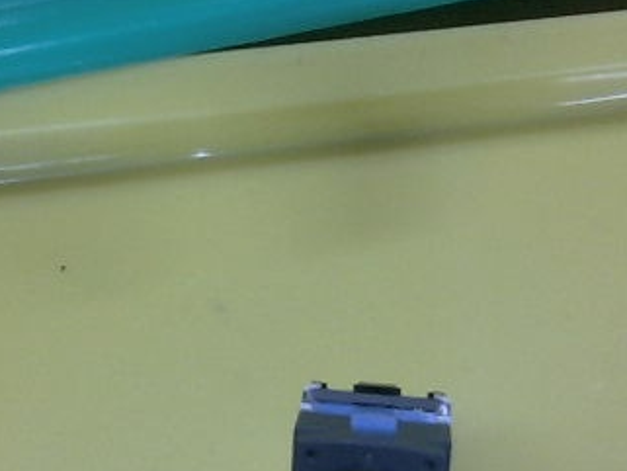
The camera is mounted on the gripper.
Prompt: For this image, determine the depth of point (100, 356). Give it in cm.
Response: 24.2

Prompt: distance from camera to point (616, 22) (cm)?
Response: 23.0

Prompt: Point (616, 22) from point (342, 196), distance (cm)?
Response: 8.1

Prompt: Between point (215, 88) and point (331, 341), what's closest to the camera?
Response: point (215, 88)

